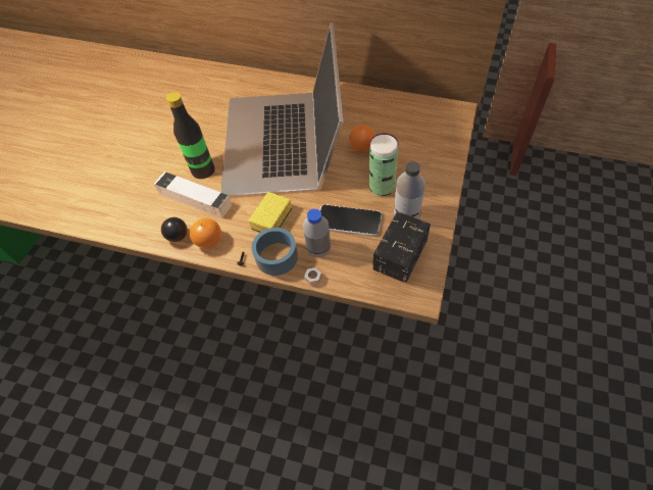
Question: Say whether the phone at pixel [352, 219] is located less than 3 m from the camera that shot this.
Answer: Yes

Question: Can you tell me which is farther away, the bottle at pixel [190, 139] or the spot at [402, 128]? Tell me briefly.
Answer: The spot at [402, 128].

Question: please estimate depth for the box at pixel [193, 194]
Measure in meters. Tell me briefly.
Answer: Depth: 1.15 m.

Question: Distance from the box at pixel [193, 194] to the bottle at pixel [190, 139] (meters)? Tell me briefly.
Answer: Approximately 0.13 m.

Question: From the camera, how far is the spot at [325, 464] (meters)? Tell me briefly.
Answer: Depth: 1.68 m.

